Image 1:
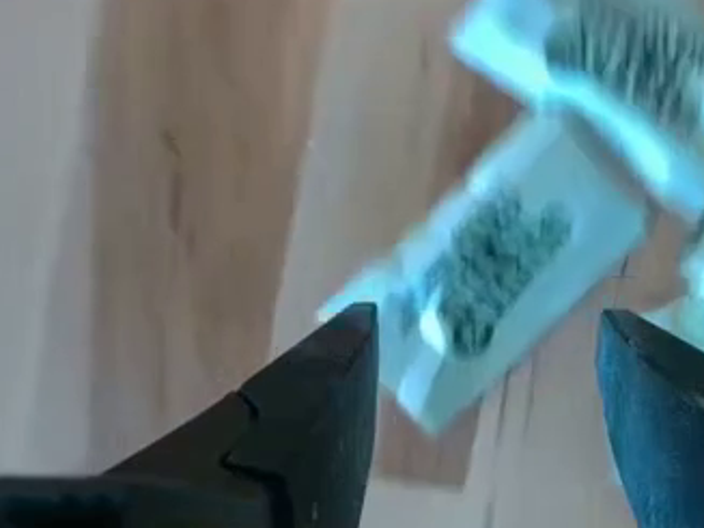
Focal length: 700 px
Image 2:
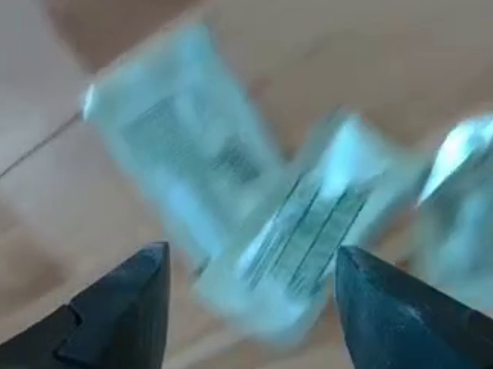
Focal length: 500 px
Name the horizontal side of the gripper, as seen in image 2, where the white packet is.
left

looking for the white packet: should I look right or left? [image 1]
right

